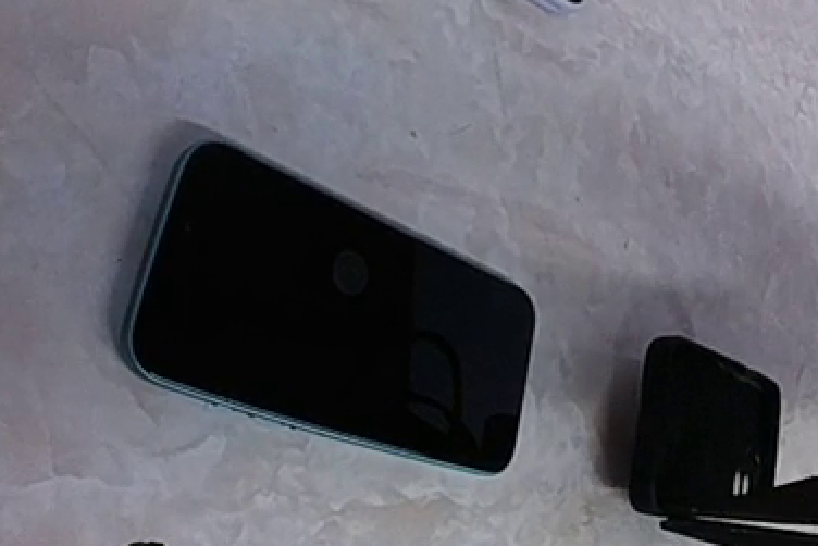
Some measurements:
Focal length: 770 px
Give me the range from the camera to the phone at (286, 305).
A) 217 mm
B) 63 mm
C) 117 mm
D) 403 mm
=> A
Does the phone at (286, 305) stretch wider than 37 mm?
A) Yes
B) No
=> A
